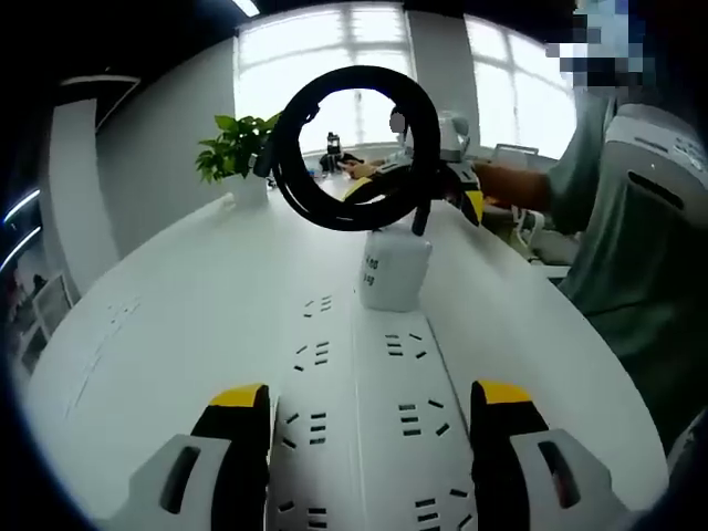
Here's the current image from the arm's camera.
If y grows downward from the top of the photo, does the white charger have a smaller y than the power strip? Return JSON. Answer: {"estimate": "yes"}
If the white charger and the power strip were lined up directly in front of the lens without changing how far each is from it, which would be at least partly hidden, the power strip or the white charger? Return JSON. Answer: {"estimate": "the white charger"}
